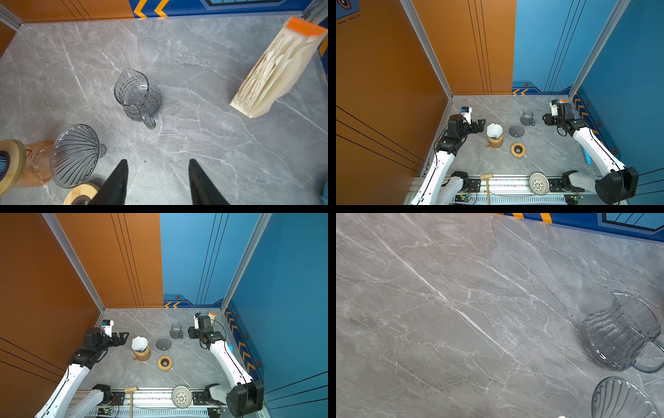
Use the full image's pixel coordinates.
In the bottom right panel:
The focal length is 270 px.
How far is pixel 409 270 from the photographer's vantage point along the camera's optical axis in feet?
1.416

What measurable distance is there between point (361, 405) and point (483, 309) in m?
0.219

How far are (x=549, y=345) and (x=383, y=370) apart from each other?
262mm

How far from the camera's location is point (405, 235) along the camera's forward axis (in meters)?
0.465

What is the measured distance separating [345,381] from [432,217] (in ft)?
1.054

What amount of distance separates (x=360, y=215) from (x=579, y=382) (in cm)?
44.9

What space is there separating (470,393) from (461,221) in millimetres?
326

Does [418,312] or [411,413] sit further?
[418,312]

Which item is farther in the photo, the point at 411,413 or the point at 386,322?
the point at 386,322

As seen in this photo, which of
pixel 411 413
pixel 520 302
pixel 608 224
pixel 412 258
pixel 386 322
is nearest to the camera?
pixel 411 413

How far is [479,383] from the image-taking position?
374 millimetres

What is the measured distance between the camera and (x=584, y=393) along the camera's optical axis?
1.416ft

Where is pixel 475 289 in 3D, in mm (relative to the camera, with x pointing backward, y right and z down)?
(-461, -43, -42)

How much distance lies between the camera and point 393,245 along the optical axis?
44.6 centimetres

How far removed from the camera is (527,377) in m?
0.409

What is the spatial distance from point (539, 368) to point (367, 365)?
24.7cm

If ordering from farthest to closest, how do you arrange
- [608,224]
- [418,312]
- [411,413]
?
[608,224] → [418,312] → [411,413]

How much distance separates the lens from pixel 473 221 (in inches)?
21.67

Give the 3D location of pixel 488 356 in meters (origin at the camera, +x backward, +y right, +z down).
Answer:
(-0.402, -0.019, 0.058)

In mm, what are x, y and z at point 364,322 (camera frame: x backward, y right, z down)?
(-361, -184, 9)

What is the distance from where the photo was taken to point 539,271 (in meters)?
0.546

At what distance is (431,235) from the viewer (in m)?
0.488

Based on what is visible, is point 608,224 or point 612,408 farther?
point 608,224
